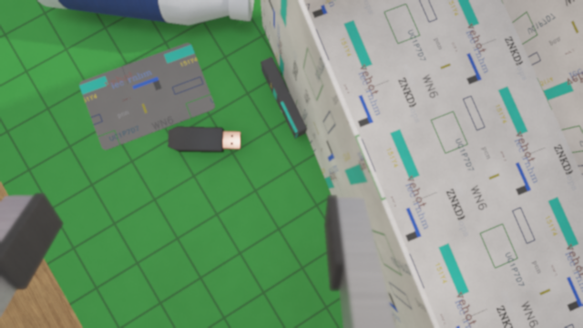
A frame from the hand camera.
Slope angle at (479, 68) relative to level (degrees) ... 0
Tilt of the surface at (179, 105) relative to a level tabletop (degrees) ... 0
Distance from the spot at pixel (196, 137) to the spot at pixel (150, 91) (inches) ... 2
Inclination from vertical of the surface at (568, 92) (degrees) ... 0
